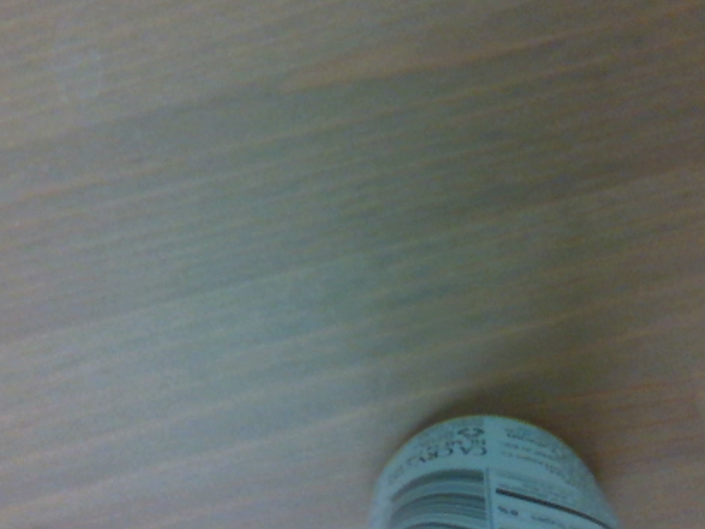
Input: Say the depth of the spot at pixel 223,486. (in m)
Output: Approximately 0.273 metres.
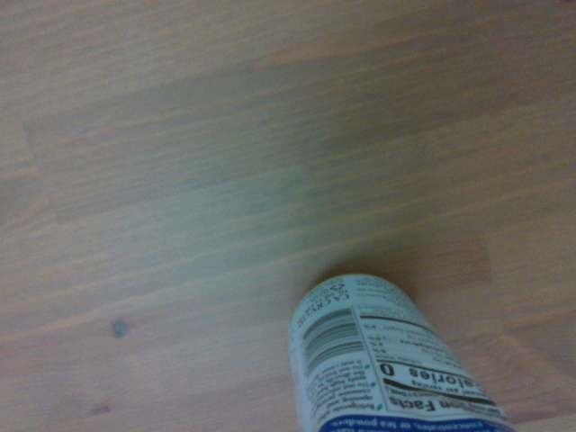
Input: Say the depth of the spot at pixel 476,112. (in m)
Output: Approximately 0.236 metres.
